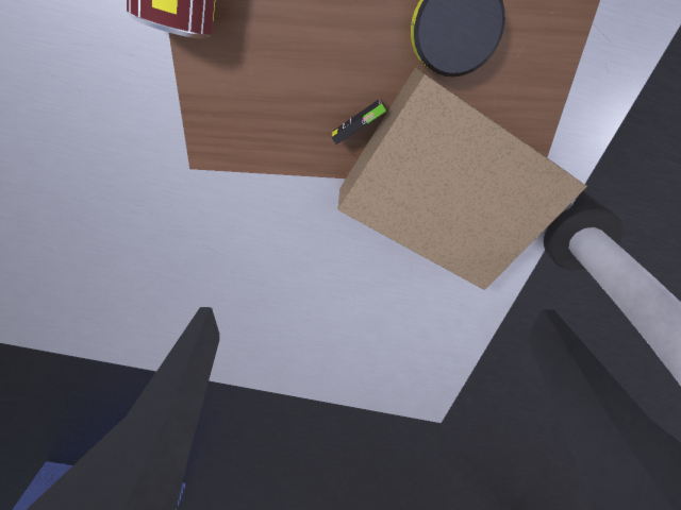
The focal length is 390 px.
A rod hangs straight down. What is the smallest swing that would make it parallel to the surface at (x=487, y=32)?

approximately 90°

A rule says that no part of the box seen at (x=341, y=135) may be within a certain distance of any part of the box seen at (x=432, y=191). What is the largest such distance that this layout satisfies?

approximately 0.7 cm

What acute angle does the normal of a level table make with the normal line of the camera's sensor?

approximately 31°

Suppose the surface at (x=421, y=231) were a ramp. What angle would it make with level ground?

approximately 0°

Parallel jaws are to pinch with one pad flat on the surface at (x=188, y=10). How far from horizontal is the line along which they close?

approximately 46°

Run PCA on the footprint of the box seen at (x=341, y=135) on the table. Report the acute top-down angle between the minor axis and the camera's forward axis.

approximately 34°

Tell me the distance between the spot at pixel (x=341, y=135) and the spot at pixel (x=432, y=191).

approximately 11.6 cm

